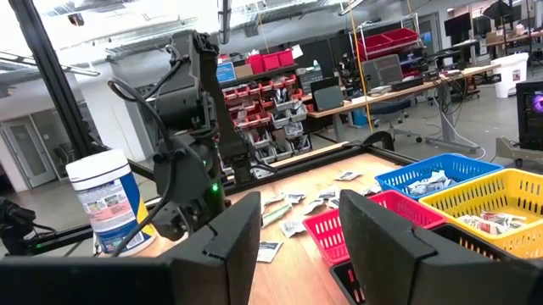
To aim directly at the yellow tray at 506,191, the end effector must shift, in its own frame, down.
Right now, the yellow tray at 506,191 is 43 centimeters from the gripper tips.
